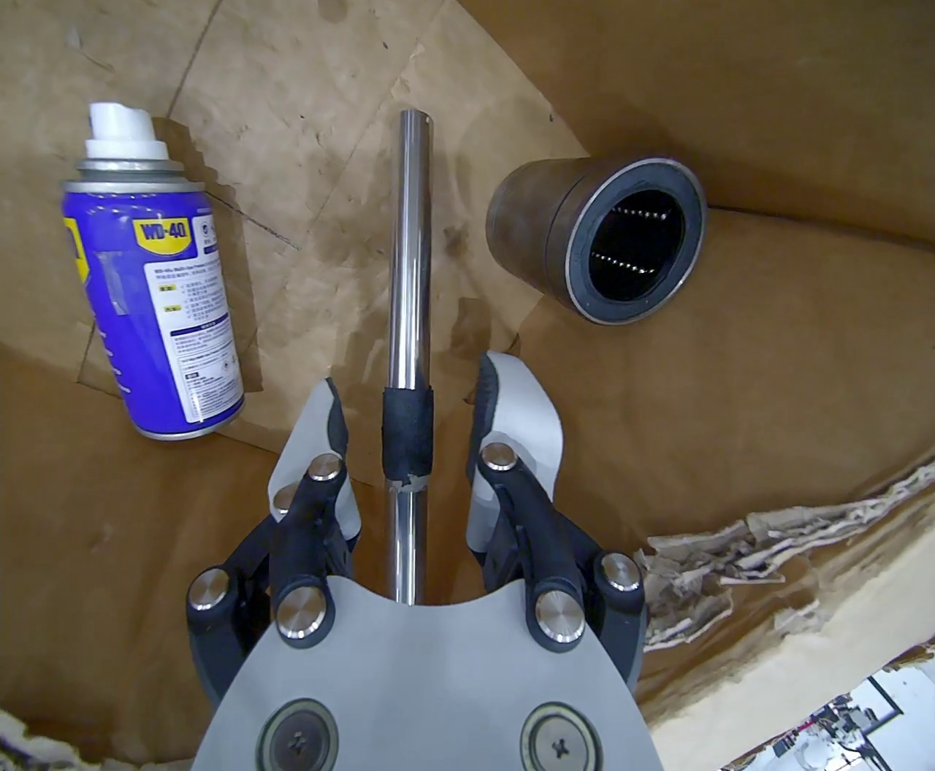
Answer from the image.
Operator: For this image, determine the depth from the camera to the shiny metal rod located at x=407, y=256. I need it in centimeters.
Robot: 10.3
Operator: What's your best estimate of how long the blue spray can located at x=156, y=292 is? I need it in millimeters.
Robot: 119
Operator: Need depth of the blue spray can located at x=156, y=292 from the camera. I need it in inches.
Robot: 4.6
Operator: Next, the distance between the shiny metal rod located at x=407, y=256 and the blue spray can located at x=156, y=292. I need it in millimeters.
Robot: 87
